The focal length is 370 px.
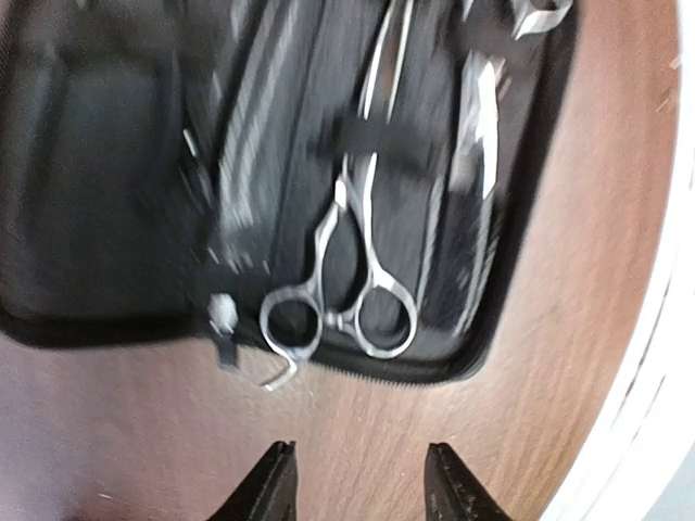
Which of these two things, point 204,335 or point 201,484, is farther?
point 201,484

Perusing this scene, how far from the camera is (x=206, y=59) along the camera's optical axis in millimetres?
102

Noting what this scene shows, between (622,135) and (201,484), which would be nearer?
(622,135)

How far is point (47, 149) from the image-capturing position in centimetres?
9.1

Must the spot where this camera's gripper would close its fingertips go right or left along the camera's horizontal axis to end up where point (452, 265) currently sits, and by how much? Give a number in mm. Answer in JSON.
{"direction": "right", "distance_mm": 33}

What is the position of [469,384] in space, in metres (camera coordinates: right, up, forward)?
(0.051, -0.051, 0.153)

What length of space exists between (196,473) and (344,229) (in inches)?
5.98

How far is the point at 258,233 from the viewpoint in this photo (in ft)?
0.406

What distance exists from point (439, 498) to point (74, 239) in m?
0.143

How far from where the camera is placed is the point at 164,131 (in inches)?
4.12

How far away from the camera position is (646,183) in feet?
0.438

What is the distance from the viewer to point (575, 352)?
15.3 cm

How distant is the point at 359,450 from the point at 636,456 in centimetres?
19.6

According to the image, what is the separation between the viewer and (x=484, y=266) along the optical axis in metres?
0.126

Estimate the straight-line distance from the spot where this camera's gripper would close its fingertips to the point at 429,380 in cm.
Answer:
5.0

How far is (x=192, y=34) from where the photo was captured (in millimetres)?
96

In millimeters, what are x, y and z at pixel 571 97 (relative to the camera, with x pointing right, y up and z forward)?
(90, 73, 124)

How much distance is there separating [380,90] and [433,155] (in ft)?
0.095

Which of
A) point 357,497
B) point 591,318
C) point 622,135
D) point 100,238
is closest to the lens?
point 100,238

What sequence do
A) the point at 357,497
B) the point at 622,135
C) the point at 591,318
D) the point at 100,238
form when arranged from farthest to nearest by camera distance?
the point at 357,497 → the point at 591,318 → the point at 622,135 → the point at 100,238

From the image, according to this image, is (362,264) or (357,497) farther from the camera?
(357,497)

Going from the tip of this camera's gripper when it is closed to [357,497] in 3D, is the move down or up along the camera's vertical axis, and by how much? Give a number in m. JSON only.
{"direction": "down", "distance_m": 0.067}

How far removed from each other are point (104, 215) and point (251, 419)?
0.351ft

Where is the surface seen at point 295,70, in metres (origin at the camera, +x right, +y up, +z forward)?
(-0.021, 0.069, 0.111)

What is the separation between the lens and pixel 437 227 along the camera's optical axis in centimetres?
12.6

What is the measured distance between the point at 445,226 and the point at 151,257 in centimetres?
10.6

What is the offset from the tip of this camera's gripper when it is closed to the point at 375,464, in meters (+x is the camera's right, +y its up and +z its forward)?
(0.008, -0.042, 0.070)
